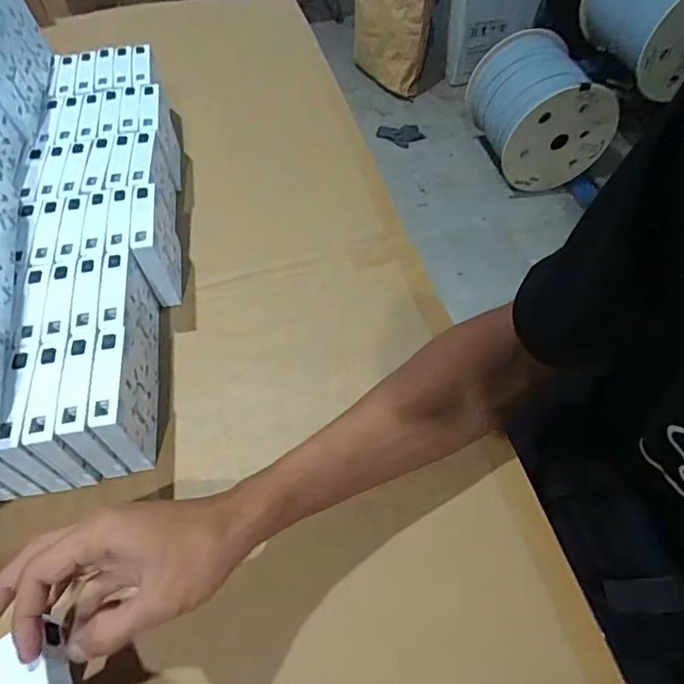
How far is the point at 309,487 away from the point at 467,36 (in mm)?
1968

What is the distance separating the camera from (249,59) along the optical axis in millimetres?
878

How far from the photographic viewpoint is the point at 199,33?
2.764 feet

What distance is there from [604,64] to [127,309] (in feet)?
6.367

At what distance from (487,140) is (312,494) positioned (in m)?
1.684

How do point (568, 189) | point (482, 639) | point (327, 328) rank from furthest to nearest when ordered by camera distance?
point (568, 189), point (327, 328), point (482, 639)

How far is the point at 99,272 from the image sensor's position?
448 millimetres

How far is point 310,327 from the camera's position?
1.690ft

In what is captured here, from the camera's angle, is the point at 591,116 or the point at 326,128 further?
the point at 591,116

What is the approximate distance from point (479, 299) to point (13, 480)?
124.6 centimetres

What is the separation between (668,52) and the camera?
138.3 centimetres

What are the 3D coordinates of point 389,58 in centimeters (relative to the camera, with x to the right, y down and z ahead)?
(17.4, -103.5, 191.2)

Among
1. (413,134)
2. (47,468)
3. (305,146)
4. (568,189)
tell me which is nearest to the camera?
(47,468)

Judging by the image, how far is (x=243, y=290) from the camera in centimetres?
54.4

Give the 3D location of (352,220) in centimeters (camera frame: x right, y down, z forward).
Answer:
(1.1, -13.6, 58.8)

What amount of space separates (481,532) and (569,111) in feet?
4.658

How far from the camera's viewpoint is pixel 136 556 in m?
0.294

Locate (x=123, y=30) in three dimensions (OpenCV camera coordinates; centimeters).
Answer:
(-36.4, -51.8, 87.3)

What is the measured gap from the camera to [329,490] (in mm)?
347

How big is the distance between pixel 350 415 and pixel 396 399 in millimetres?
35

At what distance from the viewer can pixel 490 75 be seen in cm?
160.2

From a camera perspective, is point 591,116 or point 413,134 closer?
point 591,116

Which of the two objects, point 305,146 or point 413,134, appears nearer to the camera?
point 305,146
